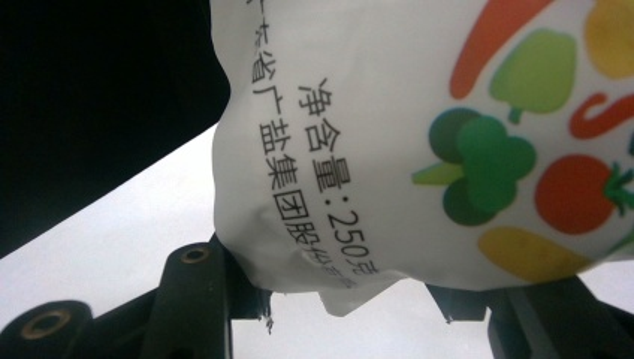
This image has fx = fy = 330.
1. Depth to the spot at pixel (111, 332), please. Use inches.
The camera is 2.4 in from the spot at pixel (111, 332).
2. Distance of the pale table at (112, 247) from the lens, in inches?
Roughly 11.2 in from the viewpoint.
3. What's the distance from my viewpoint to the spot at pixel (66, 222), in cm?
34.0 cm or so.
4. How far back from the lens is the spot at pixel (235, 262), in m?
0.079 m or so.
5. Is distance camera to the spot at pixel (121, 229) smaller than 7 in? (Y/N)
N
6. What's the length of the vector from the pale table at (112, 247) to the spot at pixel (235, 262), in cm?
Around 26.3 cm.
